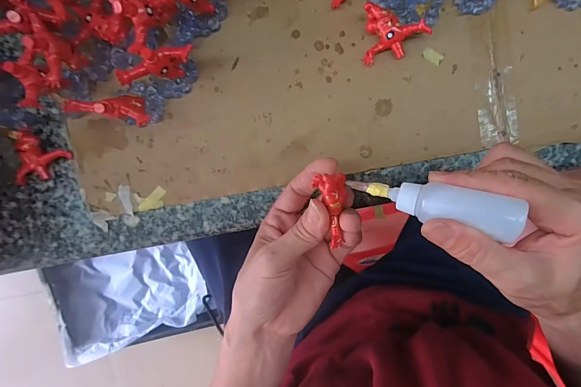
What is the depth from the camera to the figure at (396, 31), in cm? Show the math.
Opposite edges: (366, 29), (431, 29)
Physical span parallel to the image plane ≈ 4.8 cm
Span in the image = 431 − 366 = 65 px
Focal length ≈ 330 px
Depth = focal length × physical span / span in the image = 330 × 4.8 / 65 = 24.4 cm
